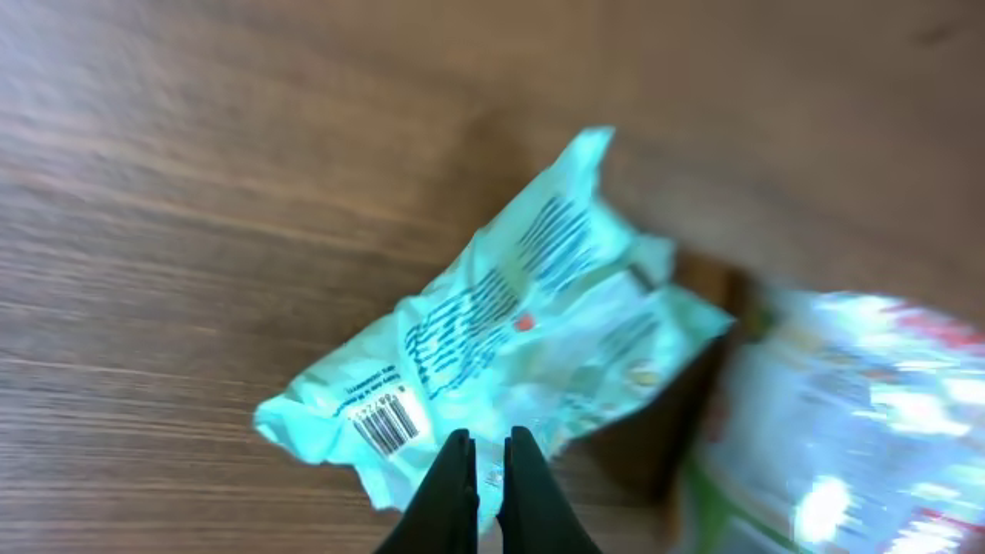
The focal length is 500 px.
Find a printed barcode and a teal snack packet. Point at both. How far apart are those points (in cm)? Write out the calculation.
Printed barcode: at (388, 423), depth ~ 13.9 cm
Teal snack packet: at (508, 325), depth ~ 13.4 cm
Difference across the image ~ 4.3 cm
Depth difference = 13.9 - 13.4 = 0.5 cm
Distance = sqrt(difference across the image**2 + depth difference**2) = sqrt(4.3**2 + 0.5**2) = 4.3 cm
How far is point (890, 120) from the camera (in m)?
0.206
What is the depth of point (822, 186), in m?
0.201
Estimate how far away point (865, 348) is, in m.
0.130
